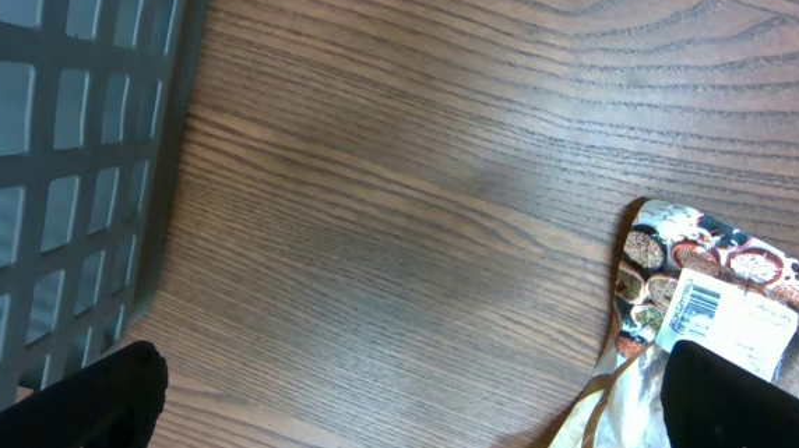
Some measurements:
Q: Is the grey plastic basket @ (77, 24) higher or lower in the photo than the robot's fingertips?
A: Higher
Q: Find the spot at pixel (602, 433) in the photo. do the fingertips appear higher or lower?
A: Higher
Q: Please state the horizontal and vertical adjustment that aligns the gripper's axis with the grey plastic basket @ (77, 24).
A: Left 11cm; up 6cm
